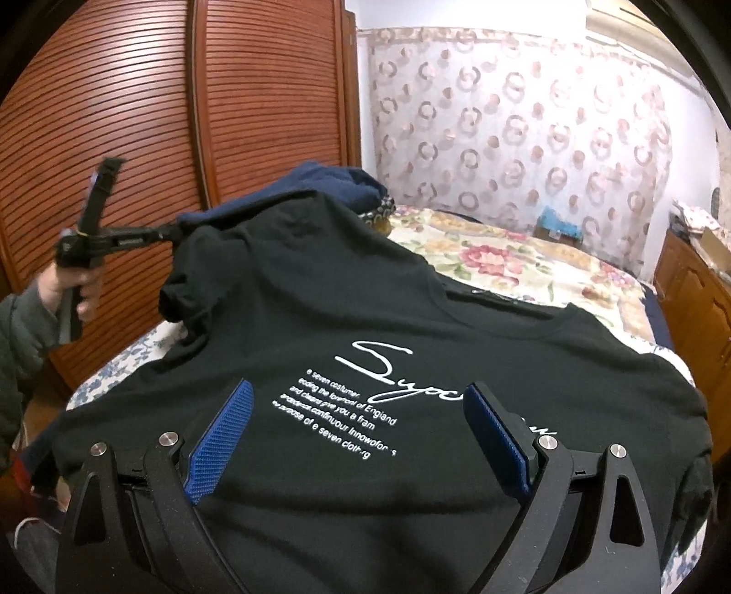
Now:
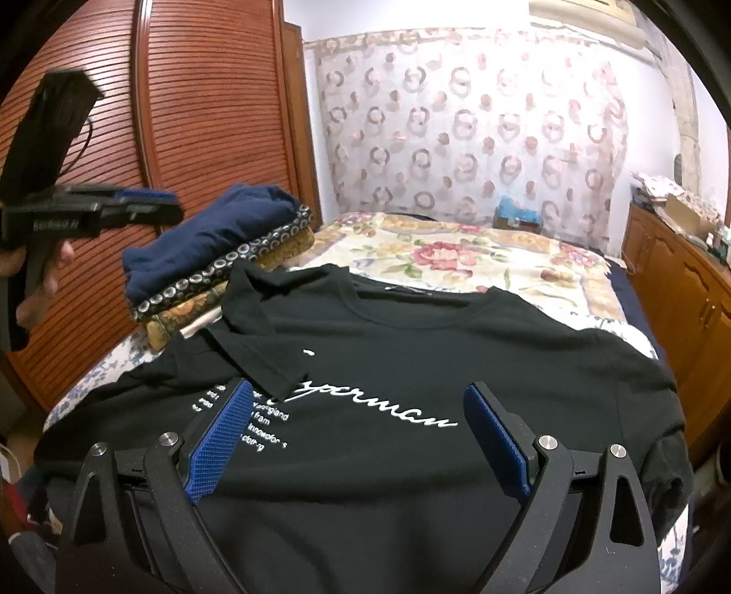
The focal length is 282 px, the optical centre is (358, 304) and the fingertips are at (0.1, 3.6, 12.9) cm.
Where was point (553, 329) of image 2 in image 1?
[622, 351]
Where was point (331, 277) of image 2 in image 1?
[421, 273]
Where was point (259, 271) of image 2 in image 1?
[343, 256]
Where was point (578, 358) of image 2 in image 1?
[636, 381]
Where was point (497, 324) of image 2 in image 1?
[578, 341]
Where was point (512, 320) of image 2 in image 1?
[590, 339]
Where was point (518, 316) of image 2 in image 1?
[595, 336]
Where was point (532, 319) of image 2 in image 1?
[606, 340]
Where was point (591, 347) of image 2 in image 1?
[650, 371]
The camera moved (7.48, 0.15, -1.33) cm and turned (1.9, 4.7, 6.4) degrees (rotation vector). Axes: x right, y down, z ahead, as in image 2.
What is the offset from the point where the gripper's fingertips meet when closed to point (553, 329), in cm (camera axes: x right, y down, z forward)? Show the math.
In image 1: (622, 351)
Lens distortion: too large to triangulate
Estimated depth ≈ 23.7 cm
Right of the camera ≈ 20.0 cm
Down from the camera ≈ 2.6 cm
From the fingertips = (right, down, depth) − fingertips = (20.0, 2.6, 23.7) − (0.1, 3.6, 12.9) = (19.9, -1.0, 10.8) cm
Is that point where the fingertips would close? no
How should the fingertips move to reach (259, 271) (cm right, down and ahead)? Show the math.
In image 1: (343, 256)
Lens distortion: too large to triangulate
Estimated depth ≈ 33.6 cm
Right of the camera ≈ -12.3 cm
Down from the camera ≈ -4.1 cm
From the fingertips = (right, down, depth) − fingertips = (-12.3, -4.1, 33.6) − (0.1, 3.6, 12.9) = (-12.4, -7.7, 20.7) cm
Is that point where the fingertips would close? no
